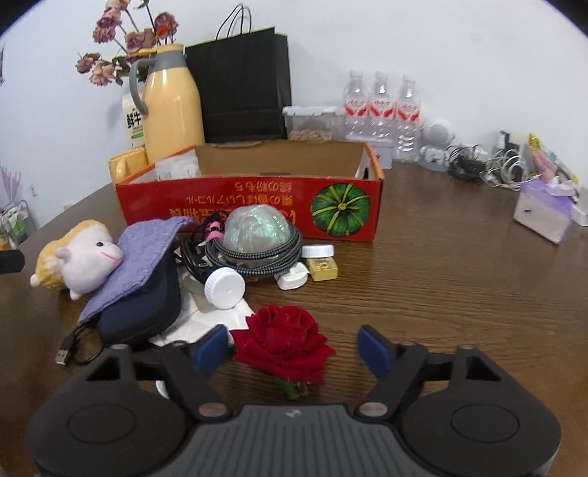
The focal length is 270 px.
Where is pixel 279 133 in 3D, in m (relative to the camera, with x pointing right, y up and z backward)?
(-0.035, 0.299, -0.570)

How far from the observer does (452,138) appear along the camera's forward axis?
52.3 centimetres

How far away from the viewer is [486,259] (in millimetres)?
257

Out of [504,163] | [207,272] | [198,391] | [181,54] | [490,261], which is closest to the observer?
[198,391]

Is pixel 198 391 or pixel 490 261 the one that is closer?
pixel 198 391

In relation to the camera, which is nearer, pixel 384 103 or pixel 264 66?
pixel 264 66

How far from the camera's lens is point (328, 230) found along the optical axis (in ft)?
0.940

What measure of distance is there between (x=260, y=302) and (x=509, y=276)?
0.859 feet

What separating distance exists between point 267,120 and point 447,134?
1.383ft

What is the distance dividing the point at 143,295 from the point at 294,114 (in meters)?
0.499

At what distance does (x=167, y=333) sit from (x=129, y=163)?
1.616 ft

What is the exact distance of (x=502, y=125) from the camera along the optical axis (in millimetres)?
499

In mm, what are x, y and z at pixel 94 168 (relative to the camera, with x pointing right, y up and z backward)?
(-844, 406, -872)

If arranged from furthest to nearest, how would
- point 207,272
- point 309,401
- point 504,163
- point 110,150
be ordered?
point 110,150 > point 504,163 > point 207,272 > point 309,401

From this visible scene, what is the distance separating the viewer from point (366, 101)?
1.799 feet

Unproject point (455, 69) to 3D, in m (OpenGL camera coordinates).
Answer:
(0.403, 0.491, -0.462)

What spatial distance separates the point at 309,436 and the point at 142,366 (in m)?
0.061

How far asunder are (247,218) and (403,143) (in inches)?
21.03

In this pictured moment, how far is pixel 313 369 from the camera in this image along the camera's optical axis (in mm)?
143

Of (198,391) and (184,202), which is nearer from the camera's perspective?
(198,391)

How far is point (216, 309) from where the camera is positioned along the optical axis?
196mm

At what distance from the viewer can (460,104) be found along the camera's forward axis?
512mm

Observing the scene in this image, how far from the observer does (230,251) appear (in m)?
0.228
